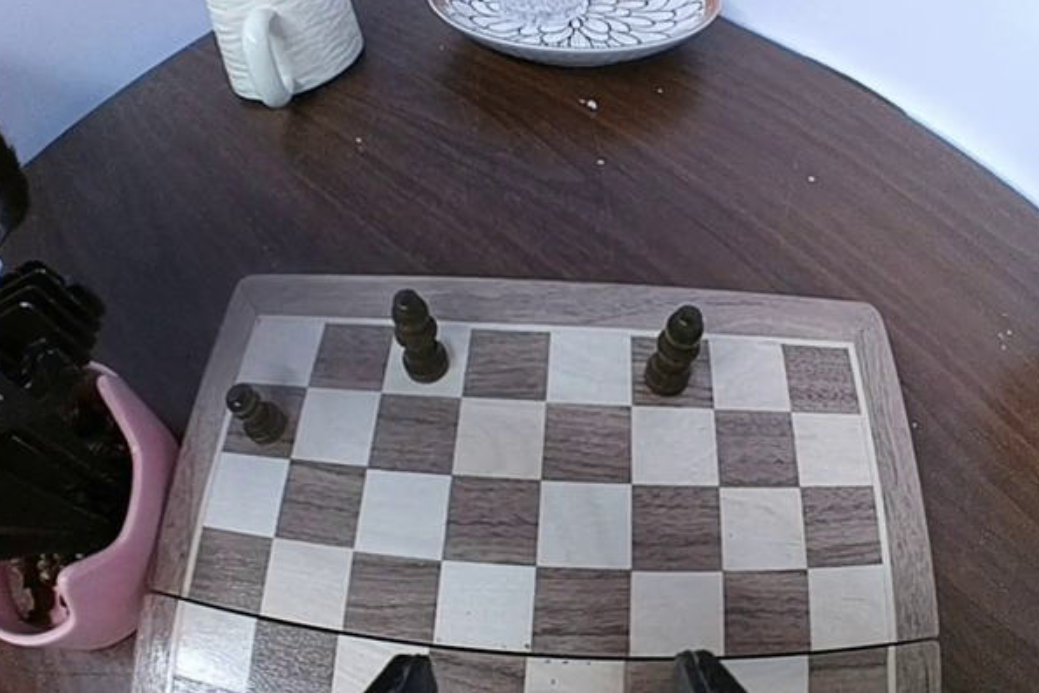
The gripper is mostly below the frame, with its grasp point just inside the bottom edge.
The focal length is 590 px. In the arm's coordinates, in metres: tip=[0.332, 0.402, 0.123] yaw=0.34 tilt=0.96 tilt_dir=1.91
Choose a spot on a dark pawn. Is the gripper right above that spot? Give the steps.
Dark pawn: pixel (416, 329)
Spot straight below the gripper: (556, 688)
Gap right in the picture ≈ -0.043 m
Gap up in the picture ≈ 0.109 m
Picture right, in the arm's axes = (cos(yaw), sin(yaw)) = (cos(0.34), sin(0.34)) = (0.943, 0.333)
Picture up, in the arm's axes = (-sin(yaw), cos(yaw)) = (-0.333, 0.943)
Move = gap right × picture right + gap up × picture up = -0.043 × (0.943, 0.333) + 0.109 × (-0.333, 0.943) = (-0.077, 0.088) m
Target = tip + move = (0.332, 0.402) + (-0.077, 0.088) = (0.255, 0.490) m
Length of the move = √((-0.077)² + 0.088²) = 0.117 m
Lined up (within 0.02 m)? 0.117 ≥ 0.02, so no
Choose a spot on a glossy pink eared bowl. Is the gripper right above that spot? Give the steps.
Glossy pink eared bowl: pixel (102, 589)
Spot straight below the gripper: (556, 688)
Gap right in the picture ≈ -0.158 m
Gap up in the picture ≈ 0.016 m
Picture right, in the arm's axes = (cos(yaw), sin(yaw)) = (cos(0.34), sin(0.34)) = (0.943, 0.333)
Picture up, in the arm's axes = (-sin(yaw), cos(yaw)) = (-0.333, 0.943)
Move = gap right × picture right + gap up × picture up = -0.158 × (0.943, 0.333) + 0.016 × (-0.333, 0.943) = (-0.154, -0.038) m
Target = tip + move = (0.332, 0.402) + (-0.154, -0.038) = (0.178, 0.364) m
Length of the move = √((-0.154)² + (-0.038)²) = 0.159 m
Lined up (within 0.02 m)? 0.159 ≥ 0.02, so no
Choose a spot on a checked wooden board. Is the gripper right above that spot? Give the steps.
Checked wooden board: pixel (540, 524)
Spot straight below the gripper: (556, 688)
Gap right in the picture ≈ -0.004 m
Gap up in the picture ≈ 0.054 m
Picture right, in the arm's axes = (cos(yaw), sin(yaw)) = (cos(0.34), sin(0.34)) = (0.943, 0.333)
Picture up, in the arm's axes = (-sin(yaw), cos(yaw)) = (-0.333, 0.943)
Move = gap right × picture right + gap up × picture up = -0.004 × (0.943, 0.333) + 0.054 × (-0.333, 0.943) = (-0.022, 0.050) m
Target = tip + move = (0.332, 0.402) + (-0.022, 0.050) = (0.310, 0.452) m
Length of the move = √((-0.022)² + 0.050²) = 0.055 m
Lined up (within 0.02 m)? 0.055 ≥ 0.02, so no
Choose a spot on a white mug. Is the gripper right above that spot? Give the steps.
White mug: pixel (280, 6)
Spot straight below the gripper: (556, 688)
Gap right in the picture ≈ -0.159 m
Gap up in the picture ≈ 0.343 m
Picture right, in the arm's axes = (cos(yaw), sin(yaw)) = (cos(0.34), sin(0.34)) = (0.943, 0.333)
Picture up, in the arm's axes = (-sin(yaw), cos(yaw)) = (-0.333, 0.943)
Move = gap right × picture right + gap up × picture up = -0.159 × (0.943, 0.333) + 0.343 × (-0.333, 0.943) = (-0.264, 0.271) m
Target = tip + move = (0.332, 0.402) + (-0.264, 0.271) = (0.068, 0.673) m
Length of the move = √((-0.264)² + 0.271²) = 0.378 m
Lined up (within 0.02 m)? 0.378 ≥ 0.02, so no
